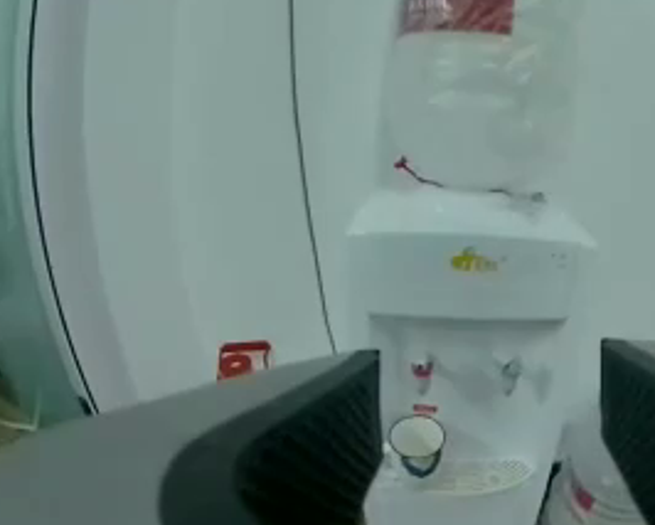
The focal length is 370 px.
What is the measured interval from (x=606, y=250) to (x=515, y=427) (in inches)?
14.98

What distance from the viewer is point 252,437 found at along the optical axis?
8.2 cm

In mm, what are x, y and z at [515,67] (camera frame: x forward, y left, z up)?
(319, -187, 204)

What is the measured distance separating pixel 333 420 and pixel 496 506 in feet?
2.022

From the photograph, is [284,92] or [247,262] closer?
[284,92]

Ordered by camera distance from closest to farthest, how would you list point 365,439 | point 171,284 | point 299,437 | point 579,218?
point 299,437 → point 365,439 → point 579,218 → point 171,284

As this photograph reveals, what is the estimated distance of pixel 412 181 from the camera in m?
0.475

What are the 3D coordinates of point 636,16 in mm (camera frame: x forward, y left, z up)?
(395, -513, 427)

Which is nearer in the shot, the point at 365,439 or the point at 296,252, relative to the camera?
the point at 365,439

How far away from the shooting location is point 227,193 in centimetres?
71.7

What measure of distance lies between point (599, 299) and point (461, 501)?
18.04 inches

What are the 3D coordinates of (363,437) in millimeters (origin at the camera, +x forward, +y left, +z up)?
(125, -9, -57)

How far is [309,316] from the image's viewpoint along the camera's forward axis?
0.776 metres

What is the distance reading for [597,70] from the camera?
0.461 meters

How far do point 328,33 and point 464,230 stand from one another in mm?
413

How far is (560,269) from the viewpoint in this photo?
361 mm

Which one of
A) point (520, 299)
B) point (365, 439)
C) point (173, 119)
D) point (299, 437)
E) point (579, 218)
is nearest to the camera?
point (299, 437)

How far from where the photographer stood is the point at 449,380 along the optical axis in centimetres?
49.1

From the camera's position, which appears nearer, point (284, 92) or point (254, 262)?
point (284, 92)

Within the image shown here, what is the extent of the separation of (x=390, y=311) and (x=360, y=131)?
0.321 metres

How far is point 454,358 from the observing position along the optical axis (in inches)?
18.70

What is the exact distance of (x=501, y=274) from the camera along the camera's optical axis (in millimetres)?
379

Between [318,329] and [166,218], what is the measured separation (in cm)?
36.1
